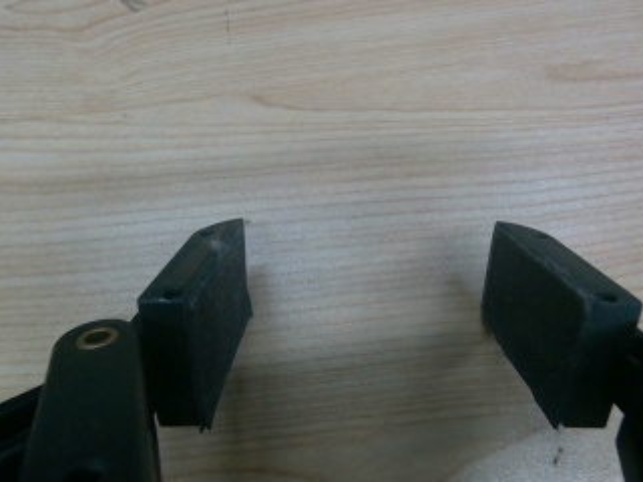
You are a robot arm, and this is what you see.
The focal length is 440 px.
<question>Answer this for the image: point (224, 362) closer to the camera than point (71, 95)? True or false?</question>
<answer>true</answer>
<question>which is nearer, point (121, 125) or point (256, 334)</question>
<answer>point (256, 334)</answer>
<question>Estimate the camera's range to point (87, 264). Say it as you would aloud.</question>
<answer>twelve centimetres</answer>
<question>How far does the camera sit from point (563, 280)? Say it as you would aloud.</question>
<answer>seven centimetres</answer>
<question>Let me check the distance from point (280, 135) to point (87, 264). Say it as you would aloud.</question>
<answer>six centimetres</answer>
